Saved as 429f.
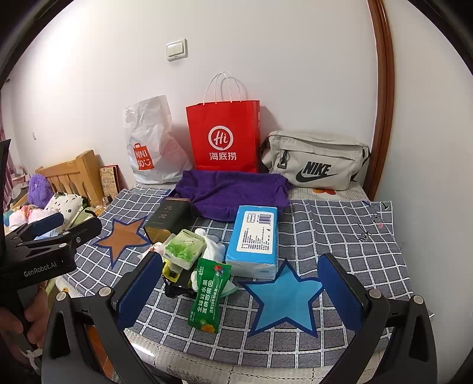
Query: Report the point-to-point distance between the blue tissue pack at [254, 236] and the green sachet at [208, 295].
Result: 5.5 in
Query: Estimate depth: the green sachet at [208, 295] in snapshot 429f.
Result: 10.4 in
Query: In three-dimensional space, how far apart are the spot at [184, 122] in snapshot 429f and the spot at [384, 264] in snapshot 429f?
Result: 32.5 in
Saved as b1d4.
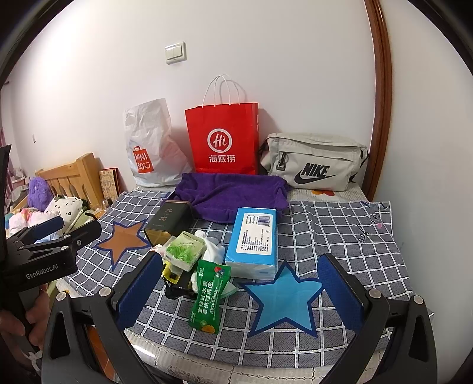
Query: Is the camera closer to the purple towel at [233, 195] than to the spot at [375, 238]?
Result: No
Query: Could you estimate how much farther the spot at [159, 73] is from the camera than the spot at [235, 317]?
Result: 11.8 in
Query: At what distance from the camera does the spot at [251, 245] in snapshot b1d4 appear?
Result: 13.1 in
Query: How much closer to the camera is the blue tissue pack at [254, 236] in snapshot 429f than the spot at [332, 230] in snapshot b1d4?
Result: 3.0 in
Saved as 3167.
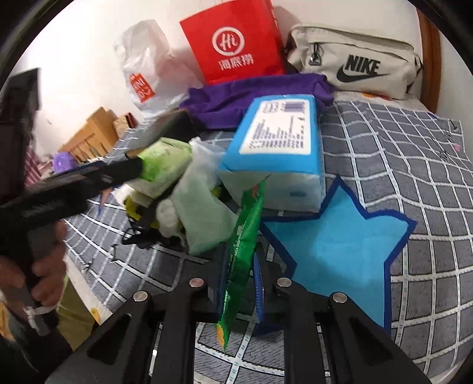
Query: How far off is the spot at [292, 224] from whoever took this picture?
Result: 6.5 in
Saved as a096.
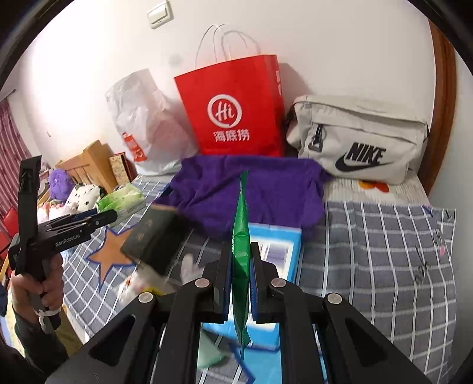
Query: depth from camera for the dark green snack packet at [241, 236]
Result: 4.5 in
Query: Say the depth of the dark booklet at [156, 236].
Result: 11.1 in
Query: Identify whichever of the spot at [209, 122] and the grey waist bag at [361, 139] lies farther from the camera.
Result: The spot at [209, 122]
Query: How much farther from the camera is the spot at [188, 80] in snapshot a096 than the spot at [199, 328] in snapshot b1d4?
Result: 4.2 in
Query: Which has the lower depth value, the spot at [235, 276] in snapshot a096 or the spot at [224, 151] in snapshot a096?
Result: The spot at [235, 276] in snapshot a096
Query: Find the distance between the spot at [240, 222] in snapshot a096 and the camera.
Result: 4.8 in
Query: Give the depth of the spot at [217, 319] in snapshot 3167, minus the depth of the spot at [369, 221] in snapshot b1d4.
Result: -14.5 in
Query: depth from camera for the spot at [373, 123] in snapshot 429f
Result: 21.4 in
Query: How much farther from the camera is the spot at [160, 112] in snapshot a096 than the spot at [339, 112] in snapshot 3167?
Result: 6.5 in
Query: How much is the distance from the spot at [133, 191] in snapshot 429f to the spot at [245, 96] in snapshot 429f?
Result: 21.8 in
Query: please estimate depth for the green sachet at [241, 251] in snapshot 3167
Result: 4.3 in
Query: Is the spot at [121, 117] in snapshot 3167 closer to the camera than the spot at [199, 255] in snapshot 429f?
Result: No
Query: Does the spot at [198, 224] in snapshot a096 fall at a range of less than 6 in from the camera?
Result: No
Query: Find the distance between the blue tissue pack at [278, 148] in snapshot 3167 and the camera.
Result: 6.0 in
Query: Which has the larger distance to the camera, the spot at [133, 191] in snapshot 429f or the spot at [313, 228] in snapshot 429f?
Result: The spot at [133, 191] in snapshot 429f
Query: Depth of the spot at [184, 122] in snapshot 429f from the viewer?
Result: 26.8 in
